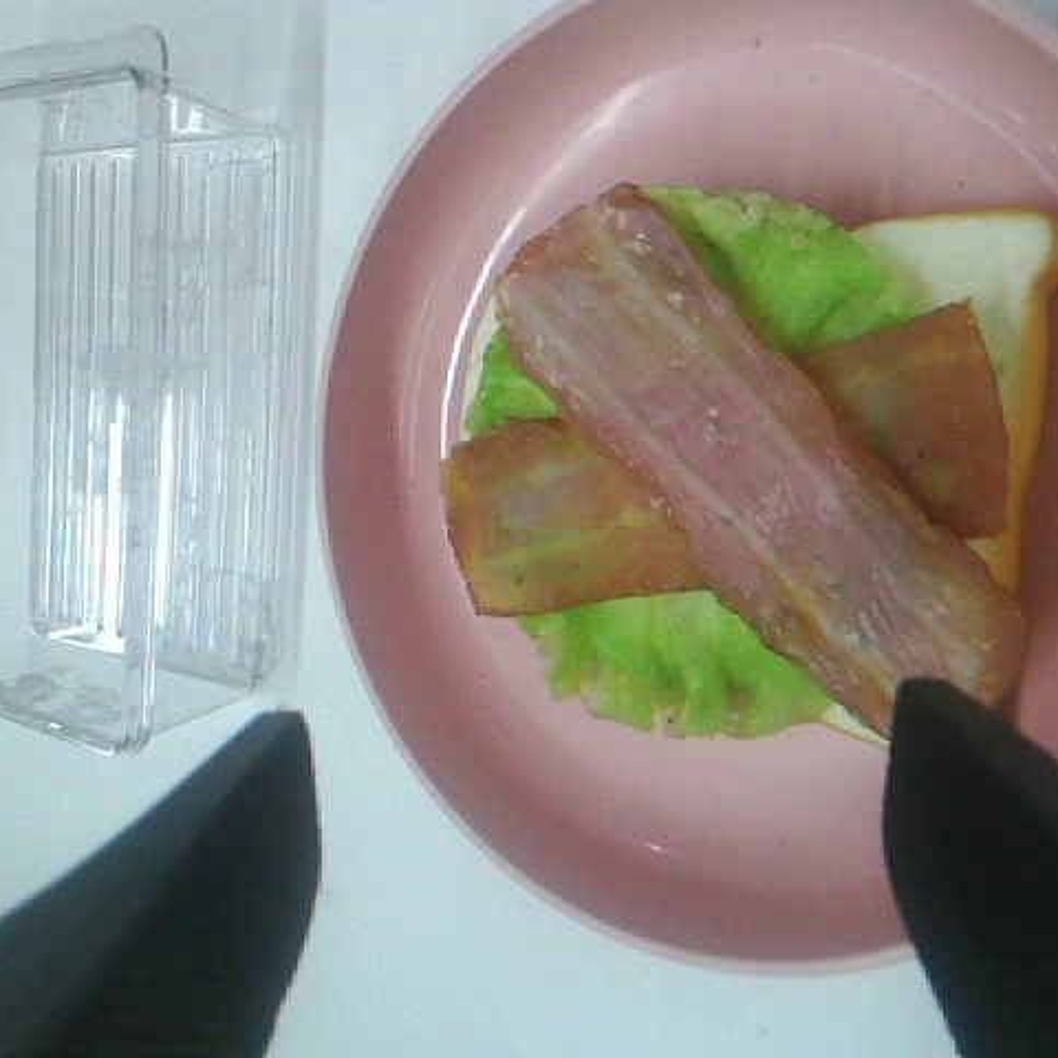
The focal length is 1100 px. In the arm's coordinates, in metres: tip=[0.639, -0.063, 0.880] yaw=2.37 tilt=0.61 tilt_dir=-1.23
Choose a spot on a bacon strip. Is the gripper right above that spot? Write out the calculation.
Bacon strip: pixel (871, 596)
Spot straight below the gripper: (848, 610)
Error right in the image: about 0.004 m
Error up in the image: about 0.003 m
Image right, in the arm's axes = (cos(yaw), sin(yaw)) = (cos(2.37), sin(2.37)) = (-0.717, 0.697)
Image up, in the arm's axes = (-sin(yaw), cos(yaw)) = (-0.697, -0.717)
Move = error right * image right + error up * image up = 0.004 * (-0.717, 0.697) + 0.003 * (-0.697, -0.717) = (-0.005, 0.001) m
Goal = tip + move = (0.639, -0.063) + (-0.005, 0.001) = (0.634, -0.062) m
Length of the move = sqrt((-0.005)^2 + 0.001^2) = 0.005 m
Lined up (within 0.02 m)? 0.005 < 0.02, so yes
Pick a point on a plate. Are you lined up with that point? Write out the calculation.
Plate: pixel (728, 849)
Spot straight below the gripper: (848, 610)
Error right in the image: about -0.034 m
Error up in the image: about -0.065 m
Image right, in the arm's axes = (cos(yaw), sin(yaw)) = (cos(2.37), sin(2.37)) = (-0.717, 0.697)
Image up, in the arm's axes = (-sin(yaw), cos(yaw)) = (-0.697, -0.717)
Move = error right * image right + error up * image up = -0.034 * (-0.717, 0.697) + (-0.065) * (-0.697, -0.717) = (0.070, 0.023) m
Goal = tip + move = (0.639, -0.063) + (0.070, 0.023) = (0.709, -0.040) m
Length of the move = sqrt(0.070^2 + 0.023^2) = 0.074 m
Lined up (within 0.02 m)? 0.074 >= 0.02, so no
